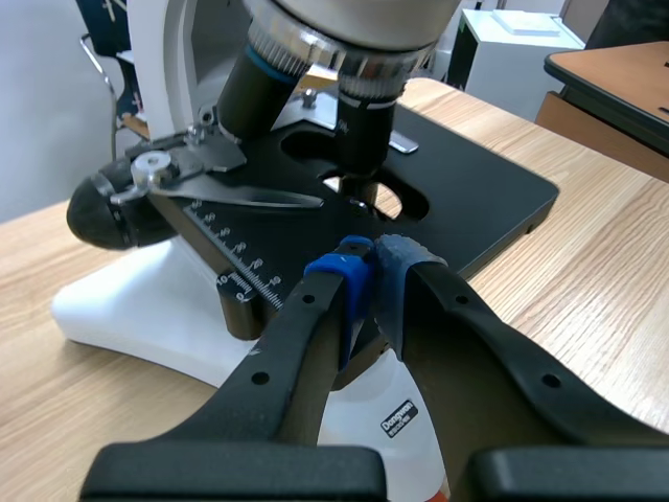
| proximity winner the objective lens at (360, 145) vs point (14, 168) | the objective lens at (360, 145) |
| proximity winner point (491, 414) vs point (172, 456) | point (172, 456) |
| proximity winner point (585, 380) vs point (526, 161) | point (585, 380) |
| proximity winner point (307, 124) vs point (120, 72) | point (307, 124) |
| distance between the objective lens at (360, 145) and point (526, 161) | 47.1 centimetres |
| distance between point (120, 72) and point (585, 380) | 129.4 centimetres |
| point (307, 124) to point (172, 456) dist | 18.4 centimetres |
